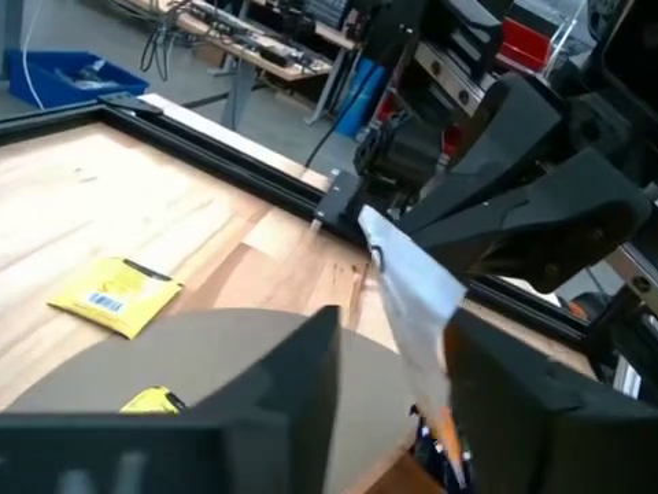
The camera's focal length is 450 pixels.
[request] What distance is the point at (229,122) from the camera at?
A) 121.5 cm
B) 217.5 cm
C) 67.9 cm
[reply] B
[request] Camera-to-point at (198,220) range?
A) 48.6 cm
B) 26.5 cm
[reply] A
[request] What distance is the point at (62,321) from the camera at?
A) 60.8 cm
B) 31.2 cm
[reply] B
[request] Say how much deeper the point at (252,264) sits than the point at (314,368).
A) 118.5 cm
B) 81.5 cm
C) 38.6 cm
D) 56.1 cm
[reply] C
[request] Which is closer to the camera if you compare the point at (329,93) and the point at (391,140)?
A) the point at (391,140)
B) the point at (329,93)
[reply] A
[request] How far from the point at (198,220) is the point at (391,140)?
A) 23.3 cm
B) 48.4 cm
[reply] A
